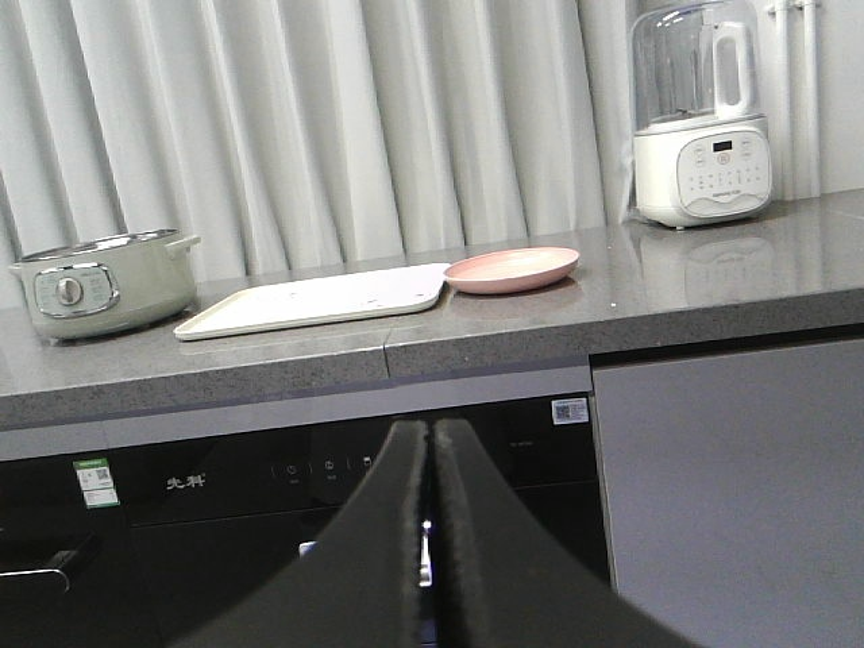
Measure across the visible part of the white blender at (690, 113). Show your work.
Physical size ≈ 21.7 cm
Endpoints: (635, 116), (759, 111)
Apparent size = √((759 − 635)² + (116 − 111)²) = 124 px
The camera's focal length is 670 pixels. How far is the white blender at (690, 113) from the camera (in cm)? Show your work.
Distance = focal length × physical size ÷ apparent size = 670 × 21.7 ÷ 124 = 117.2 cm
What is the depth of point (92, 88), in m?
1.336
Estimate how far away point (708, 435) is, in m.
0.756
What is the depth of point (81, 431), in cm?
81.9
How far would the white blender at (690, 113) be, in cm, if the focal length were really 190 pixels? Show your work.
Distance = focal length × physical size ÷ apparent size = 190 × 21.7 ÷ 124 = 33.2 cm
